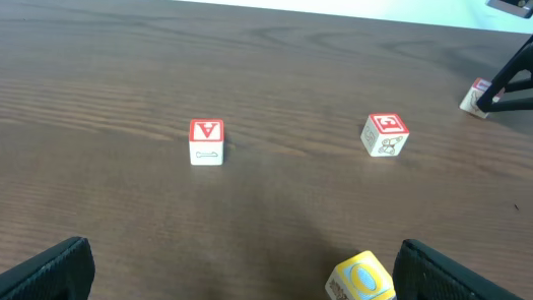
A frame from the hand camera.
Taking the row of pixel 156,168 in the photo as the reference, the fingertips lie below it.
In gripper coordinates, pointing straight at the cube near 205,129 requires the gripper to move down.
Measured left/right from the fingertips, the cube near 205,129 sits 3 centimetres left.
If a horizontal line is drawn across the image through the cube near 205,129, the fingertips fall below it.
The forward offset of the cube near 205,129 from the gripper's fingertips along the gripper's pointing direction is 20 centimetres.
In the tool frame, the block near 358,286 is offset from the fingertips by 7 centimetres right, 10 centimetres down and 7 centimetres forward.
